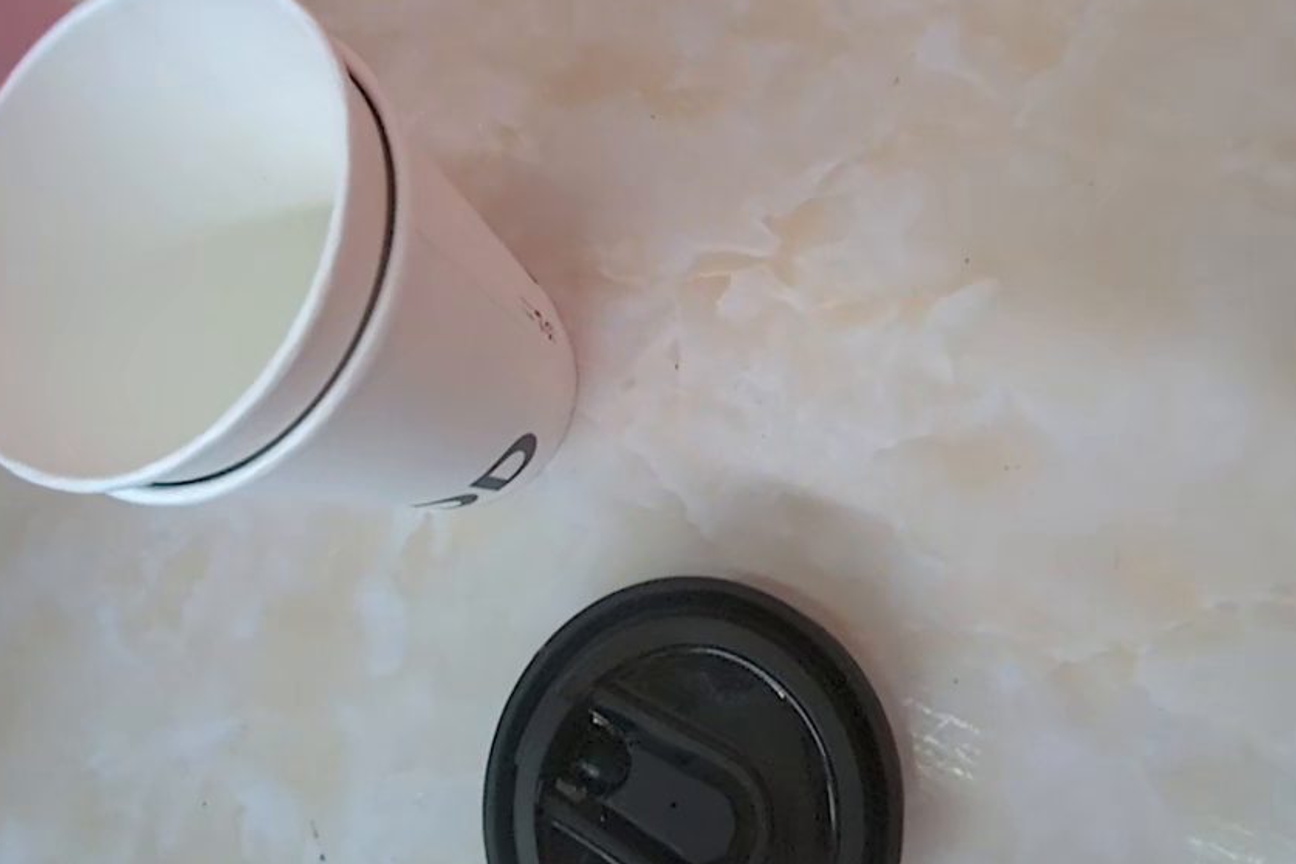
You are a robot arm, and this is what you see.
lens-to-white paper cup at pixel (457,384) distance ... 0.212 m
